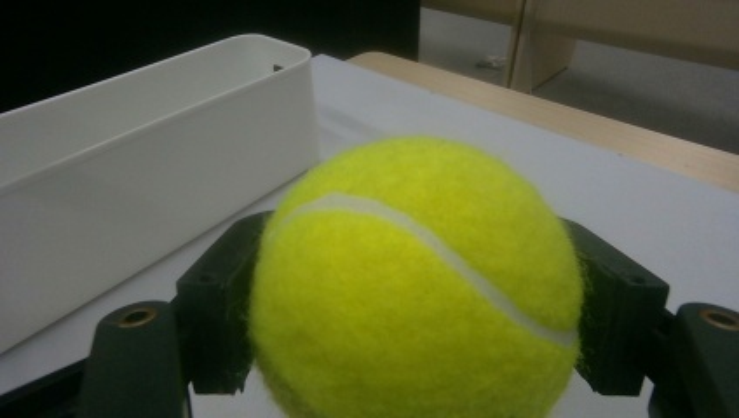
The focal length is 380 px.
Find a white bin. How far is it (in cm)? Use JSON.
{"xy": [140, 155], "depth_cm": 21.7}
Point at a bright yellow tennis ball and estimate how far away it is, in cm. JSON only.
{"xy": [413, 310], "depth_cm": 4.9}
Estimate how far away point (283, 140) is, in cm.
28.9
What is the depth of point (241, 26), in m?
1.061
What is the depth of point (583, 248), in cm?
7.7
